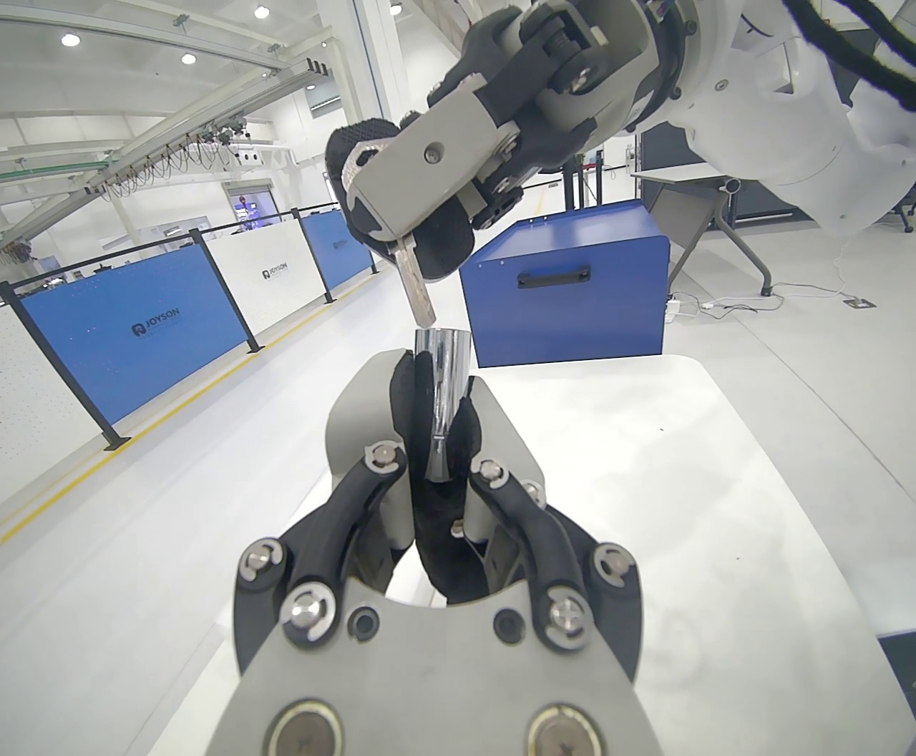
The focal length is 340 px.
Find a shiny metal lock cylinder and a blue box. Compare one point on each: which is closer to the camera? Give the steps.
Shiny metal lock cylinder: at (441, 372), depth: about 11.3 cm
Blue box: at (564, 287), depth: about 69.1 cm
Depths: 11.3 < 69.1
Closer: shiny metal lock cylinder
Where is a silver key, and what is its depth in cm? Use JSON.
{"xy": [415, 287], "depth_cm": 11.8}
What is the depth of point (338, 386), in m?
2.297
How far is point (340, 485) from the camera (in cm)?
8.4
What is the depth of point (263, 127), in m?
5.556
